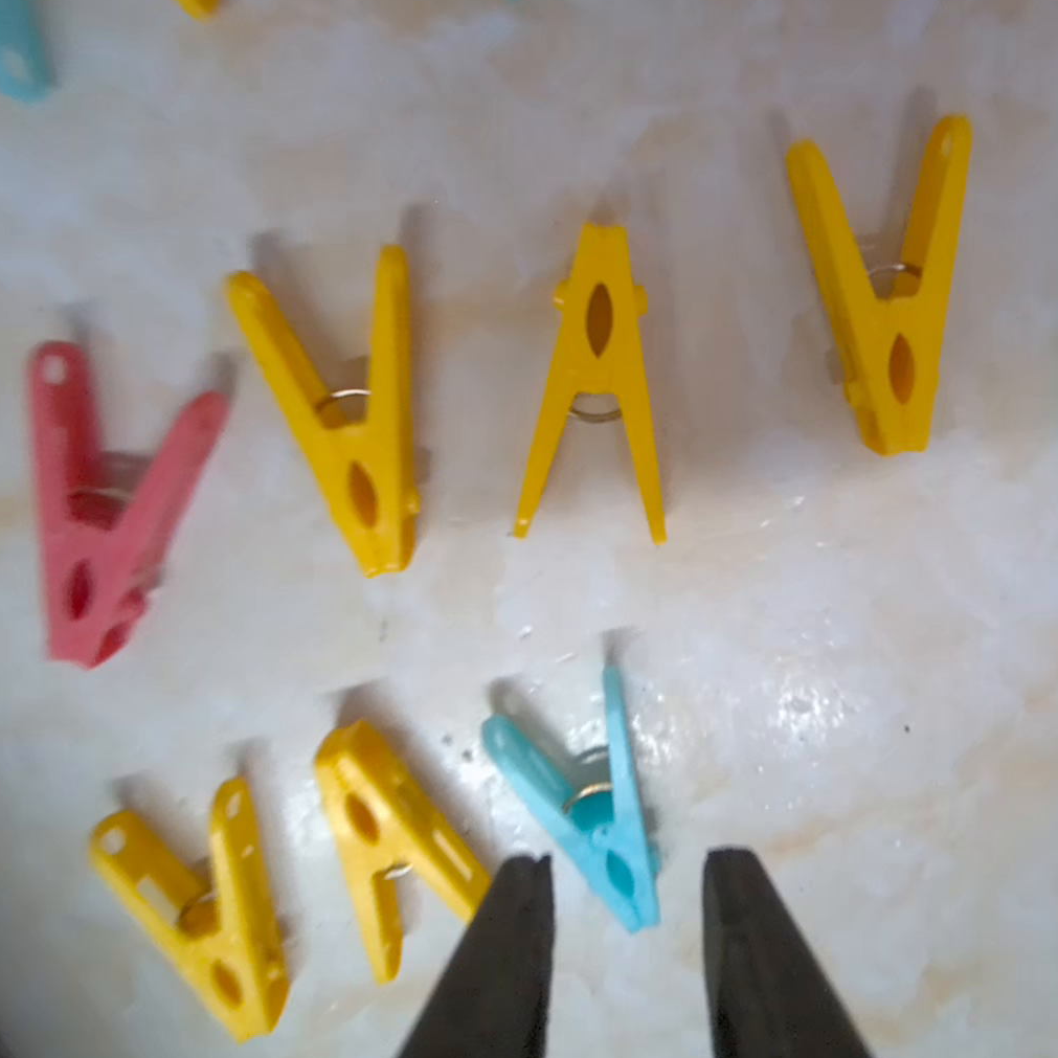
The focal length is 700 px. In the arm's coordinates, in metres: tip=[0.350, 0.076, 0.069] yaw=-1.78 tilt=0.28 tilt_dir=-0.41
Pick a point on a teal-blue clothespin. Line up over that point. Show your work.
Teal-blue clothespin: pixel (589, 818)
Spot straight below the gripper: (606, 707)
Error right in the image ≈ -0.004 m
Error up in the image ≈ -0.021 m
Image right, in the arm's axes = (cos(yaw), sin(yaw)) = (cos(-1.78), sin(-1.78)) = (-0.208, -0.978)
Image up, in the arm's axes = (-sin(yaw), cos(yaw)) = (0.978, -0.208)
Move = error right · image right + error up · image up = -0.004 · (-0.208, -0.978) + (-0.021) · (0.978, -0.208) = (-0.020, 0.008) m
New position = tip + move = (0.350, 0.076) + (-0.020, 0.008) = (0.330, 0.084) m
Distance to move = √((-0.020)² + 0.008²) = 0.022 m
Lined up before moving (within 0.02 m)? 0.022 ≥ 0.02, so no
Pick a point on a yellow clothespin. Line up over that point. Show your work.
Yellow clothespin: pixel (890, 330)
Spot straight below the gripper: (606, 707)
Error right in the image ≈ 0.051 m
Error up in the image ≈ 0.074 m
Image right, in the arm's axes = (cos(yaw), sin(yaw)) = (cos(-1.78), sin(-1.78)) = (-0.208, -0.978)
Image up, in the arm's axes = (-sin(yaw), cos(yaw)) = (0.978, -0.208)
Move = error right · image right + error up · image up = 0.051 · (-0.208, -0.978) + 0.074 · (0.978, -0.208) = (0.062, -0.065) m
New position = tip + move = (0.350, 0.076) + (0.062, -0.065) = (0.412, 0.011) m
Distance to move = √(0.062² + (-0.065)²) = 0.090 m
Lined up before moving (within 0.02 m)? 0.090 ≥ 0.02, so no
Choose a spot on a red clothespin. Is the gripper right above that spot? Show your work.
Red clothespin: pixel (108, 531)
Spot straight below the gripper: (606, 707)
Error right in the image ≈ -0.093 m
Error up in the image ≈ 0.039 m
Image right, in the arm's axes = (cos(yaw), sin(yaw)) = (cos(-1.78), sin(-1.78)) = (-0.208, -0.978)
Image up, in the arm's axes = (-sin(yaw), cos(yaw)) = (0.978, -0.208)
Move = error right · image right + error up · image up = -0.093 · (-0.208, -0.978) + 0.039 · (0.978, -0.208) = (0.057, 0.083) m
New position = tip + move = (0.350, 0.076) + (0.057, 0.083) = (0.407, 0.159) m
Distance to move = √(0.057² + 0.083²) = 0.101 m
Lined up (within 0.02 m)? 0.101 ≥ 0.02, so no
